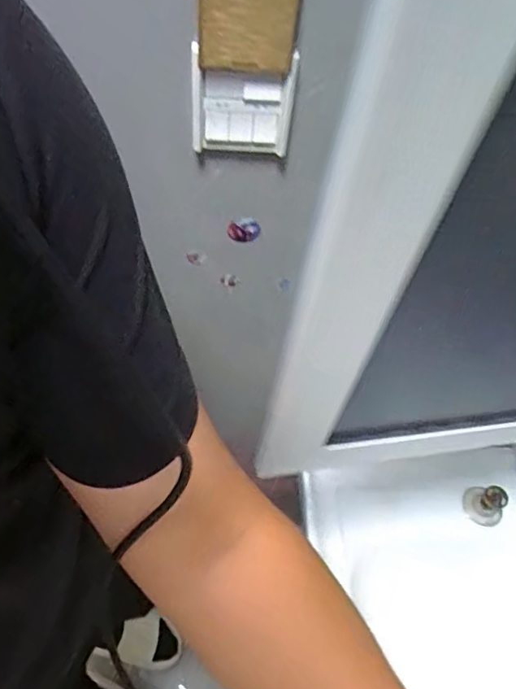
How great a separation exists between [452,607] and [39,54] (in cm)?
92.4

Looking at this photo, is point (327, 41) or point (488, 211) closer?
point (327, 41)

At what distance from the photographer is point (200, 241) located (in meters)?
0.60

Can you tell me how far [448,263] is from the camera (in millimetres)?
643

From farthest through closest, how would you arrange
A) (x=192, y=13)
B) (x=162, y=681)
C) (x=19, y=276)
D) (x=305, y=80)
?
(x=162, y=681) → (x=305, y=80) → (x=192, y=13) → (x=19, y=276)

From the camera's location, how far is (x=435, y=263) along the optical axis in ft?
2.13

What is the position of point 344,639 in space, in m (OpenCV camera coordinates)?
(0.052, 0.178, 0.322)

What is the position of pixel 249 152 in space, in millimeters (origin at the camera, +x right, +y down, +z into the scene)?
(-8, -180, 491)

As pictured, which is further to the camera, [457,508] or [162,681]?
[162,681]

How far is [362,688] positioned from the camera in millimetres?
318

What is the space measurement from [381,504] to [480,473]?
0.17 m

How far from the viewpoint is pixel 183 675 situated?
1.29 m

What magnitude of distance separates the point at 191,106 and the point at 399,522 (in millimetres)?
720

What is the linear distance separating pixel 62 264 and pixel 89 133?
7.0 centimetres

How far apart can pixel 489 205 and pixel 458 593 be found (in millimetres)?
627

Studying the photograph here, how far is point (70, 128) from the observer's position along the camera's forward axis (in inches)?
8.50

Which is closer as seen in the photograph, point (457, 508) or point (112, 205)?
point (112, 205)

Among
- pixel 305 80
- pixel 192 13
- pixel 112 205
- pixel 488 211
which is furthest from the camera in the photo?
pixel 488 211

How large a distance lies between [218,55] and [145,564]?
1.216 ft

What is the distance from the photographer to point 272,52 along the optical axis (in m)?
0.41

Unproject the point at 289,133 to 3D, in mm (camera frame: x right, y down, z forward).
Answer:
(29, -197, 489)

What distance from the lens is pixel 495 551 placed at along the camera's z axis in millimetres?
839

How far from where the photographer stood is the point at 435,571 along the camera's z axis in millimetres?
860
